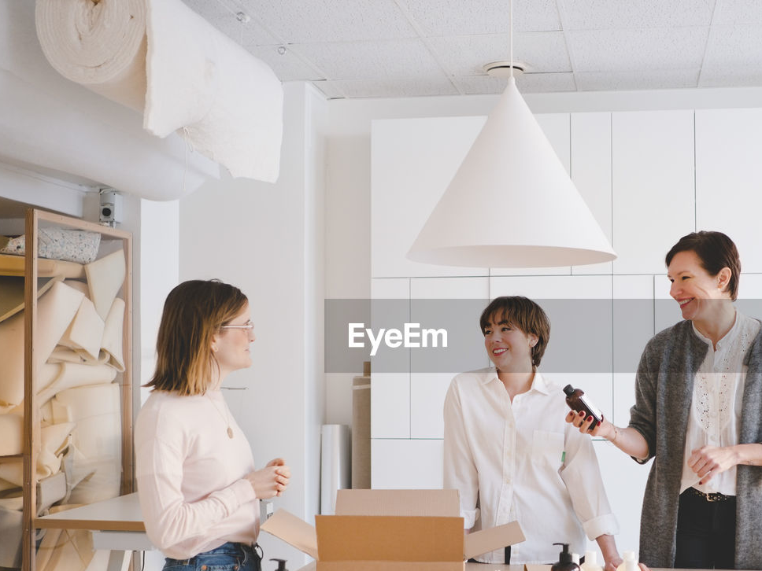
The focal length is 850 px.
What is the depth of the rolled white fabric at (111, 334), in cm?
353.1
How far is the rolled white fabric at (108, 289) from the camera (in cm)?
348.4
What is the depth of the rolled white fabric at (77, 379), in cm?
333.4
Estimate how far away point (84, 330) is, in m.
3.373
